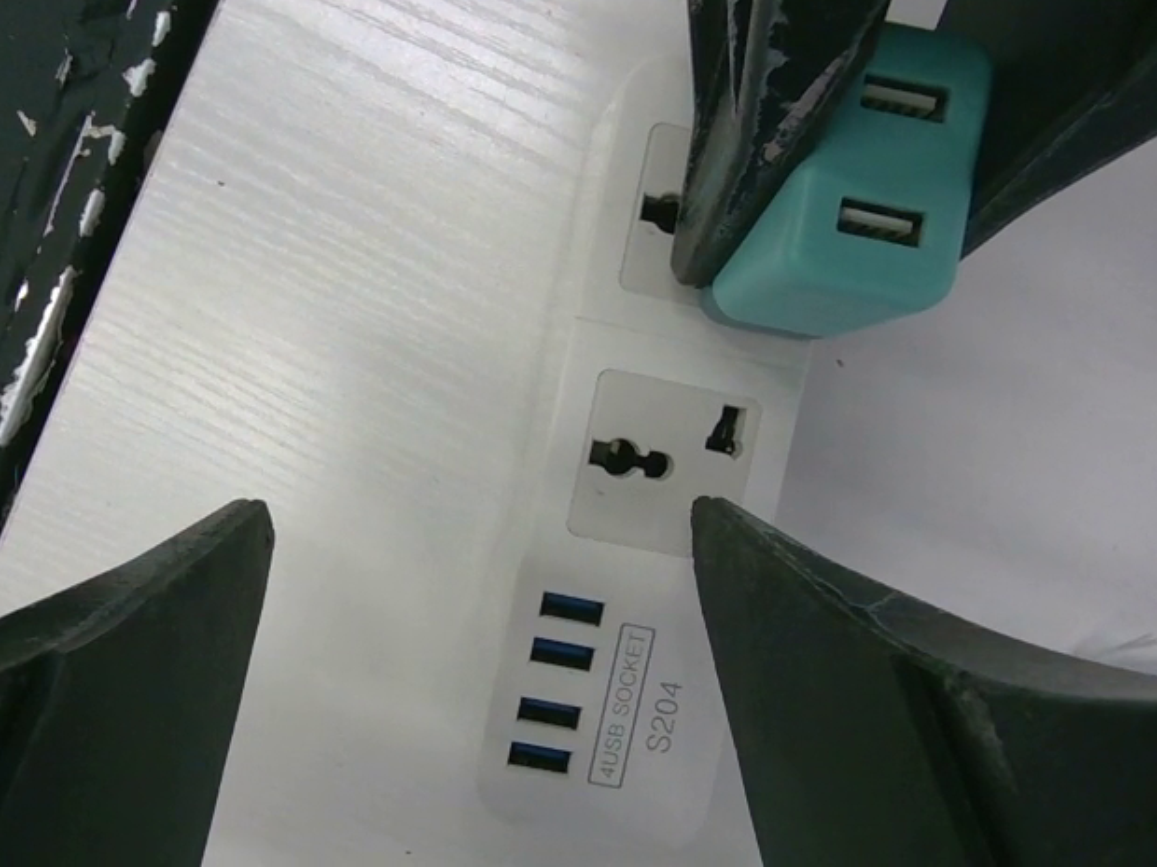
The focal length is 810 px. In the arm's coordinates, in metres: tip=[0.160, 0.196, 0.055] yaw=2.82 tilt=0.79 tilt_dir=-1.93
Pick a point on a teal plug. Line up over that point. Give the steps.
Teal plug: at (842, 261)
Spot straight below the gripper: (472, 470)
Error right in the picture ≈ 0.051 m
Error up in the picture ≈ 0.042 m
Picture right, in the arm's axes = (cos(yaw), sin(yaw)) = (cos(2.82), sin(2.82)) = (-0.949, 0.316)
Picture up, in the arm's axes = (-sin(yaw), cos(yaw)) = (-0.316, -0.949)
Move = error right * picture right + error up * picture up = 0.051 * (-0.949, 0.316) + 0.042 * (-0.316, -0.949) = (-0.062, -0.024) m
New position = tip + move = (0.160, 0.196) + (-0.062, -0.024) = (0.098, 0.172) m
Length of the move = sqrt((-0.062)^2 + (-0.024)^2) = 0.066 m
Already lined up (within 0.02 m)? 0.066 >= 0.02, so no
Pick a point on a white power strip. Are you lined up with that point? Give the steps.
White power strip: at (678, 390)
Spot straight below the gripper: (472, 470)
Error right in the picture ≈ 0.041 m
Error up in the picture ≈ 0.022 m
Picture right, in the arm's axes = (cos(yaw), sin(yaw)) = (cos(2.82), sin(2.82)) = (-0.949, 0.316)
Picture up, in the arm's axes = (-sin(yaw), cos(yaw)) = (-0.316, -0.949)
Move = error right * picture right + error up * picture up = 0.041 * (-0.949, 0.316) + 0.022 * (-0.316, -0.949) = (-0.046, -0.008) m
New position = tip + move = (0.160, 0.196) + (-0.046, -0.008) = (0.114, 0.188) m
Length of the move = sqrt((-0.046)^2 + (-0.008)^2) = 0.047 m
Lined up (within 0.02 m)? 0.047 >= 0.02, so no
